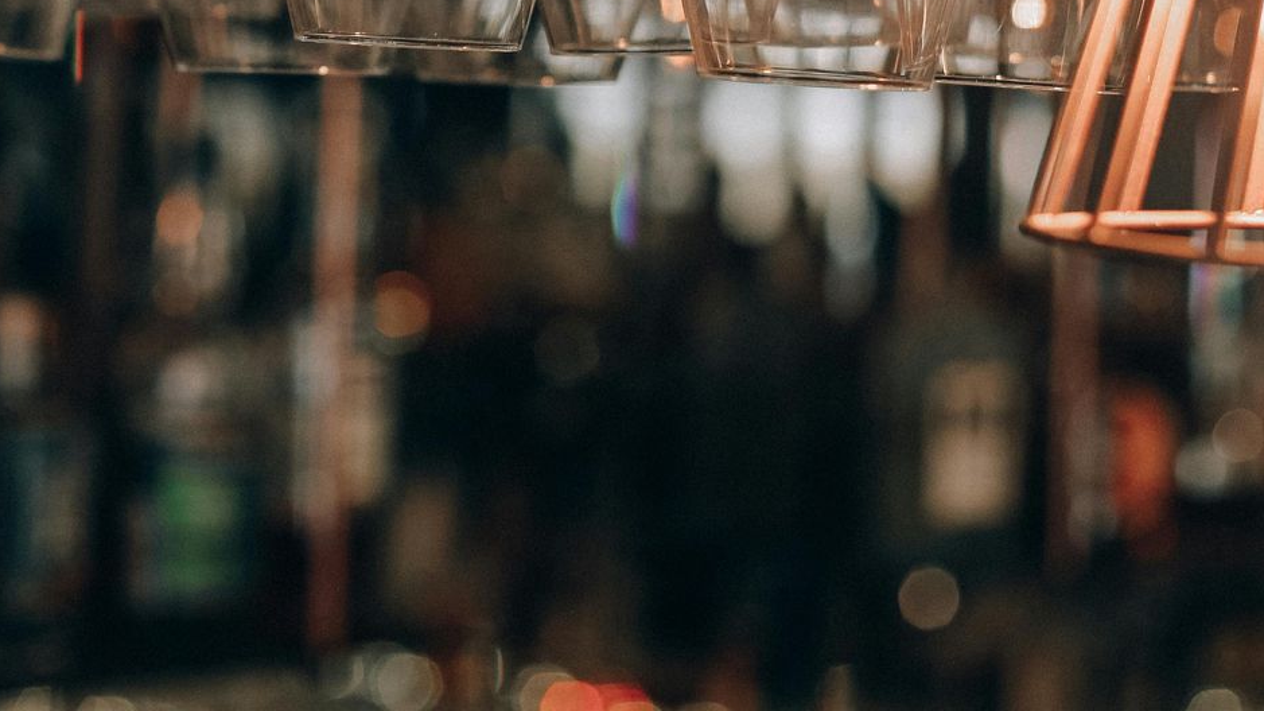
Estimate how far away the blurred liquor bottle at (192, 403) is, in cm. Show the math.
Endpoints: (195, 138), (195, 665)
Real span ≈ 30.9 cm
Apparent span = 665 - 138 = 527 px
Focal length ≈ 5180 px
Distance = focal length * real span / apparent span = 5180 * 30.9 / 527 = 303.7 cm
